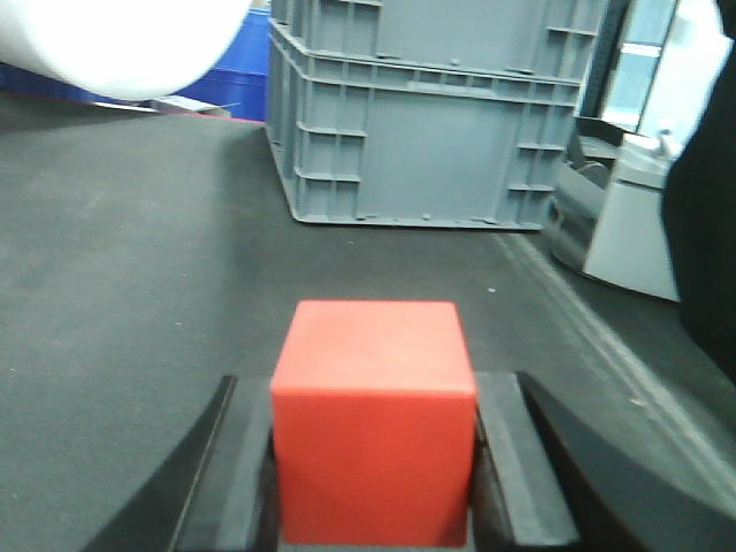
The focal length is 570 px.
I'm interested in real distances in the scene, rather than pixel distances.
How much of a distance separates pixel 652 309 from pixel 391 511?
2.289 feet

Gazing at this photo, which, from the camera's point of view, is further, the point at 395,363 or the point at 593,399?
the point at 593,399

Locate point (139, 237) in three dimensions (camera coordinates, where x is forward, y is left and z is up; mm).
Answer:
(705, 283, 23)

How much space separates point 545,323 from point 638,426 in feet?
0.532

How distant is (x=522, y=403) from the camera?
96 millimetres

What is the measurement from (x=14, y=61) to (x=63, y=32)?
0.332 ft

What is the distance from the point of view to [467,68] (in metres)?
0.730

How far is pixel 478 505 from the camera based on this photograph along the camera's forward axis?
89 mm

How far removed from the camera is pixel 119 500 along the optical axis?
0.365m

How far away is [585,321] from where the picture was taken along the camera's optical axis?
0.656 meters

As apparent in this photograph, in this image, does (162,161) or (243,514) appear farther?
(162,161)

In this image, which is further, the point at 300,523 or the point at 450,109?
the point at 450,109

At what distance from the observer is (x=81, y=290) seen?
0.580 m

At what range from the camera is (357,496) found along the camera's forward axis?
0.311ft

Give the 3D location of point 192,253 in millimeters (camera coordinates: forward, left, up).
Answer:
(686, 212, 3)

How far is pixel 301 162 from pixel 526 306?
1.096 ft

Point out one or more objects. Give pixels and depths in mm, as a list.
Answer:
- magnetic block (374,427): 89 mm

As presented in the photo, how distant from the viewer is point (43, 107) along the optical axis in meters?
1.163
